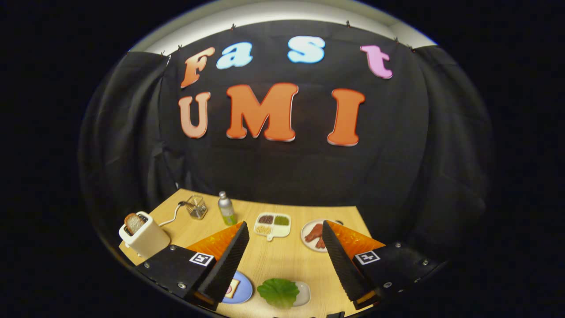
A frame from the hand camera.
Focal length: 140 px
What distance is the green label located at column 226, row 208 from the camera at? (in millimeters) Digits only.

517

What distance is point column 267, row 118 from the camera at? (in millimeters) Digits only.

645

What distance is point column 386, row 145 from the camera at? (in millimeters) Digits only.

597

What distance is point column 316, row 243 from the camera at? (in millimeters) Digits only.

465

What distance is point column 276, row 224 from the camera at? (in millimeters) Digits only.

572

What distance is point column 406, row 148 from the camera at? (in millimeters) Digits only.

574

